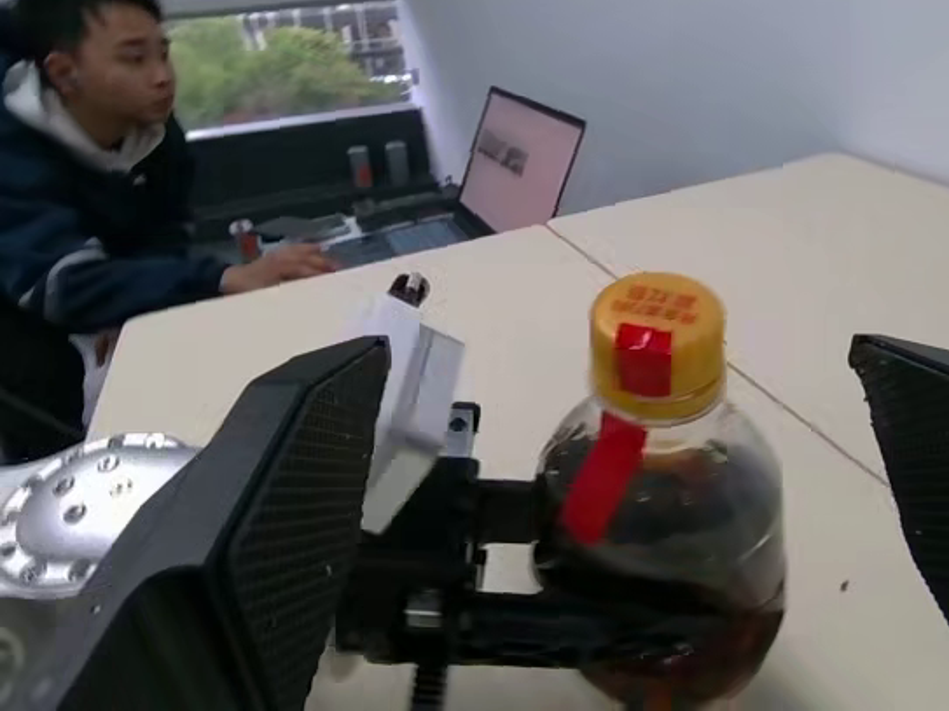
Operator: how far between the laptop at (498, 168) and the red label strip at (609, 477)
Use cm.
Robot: 90.7 centimeters
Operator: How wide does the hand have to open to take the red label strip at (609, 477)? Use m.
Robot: 0.011 meters or so.
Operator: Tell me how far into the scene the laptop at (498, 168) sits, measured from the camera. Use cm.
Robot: I'd say 103.0 centimeters.
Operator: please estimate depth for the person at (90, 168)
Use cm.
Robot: Approximately 96.2 centimeters.
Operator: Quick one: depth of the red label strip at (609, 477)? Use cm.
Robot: 15.9 centimeters.
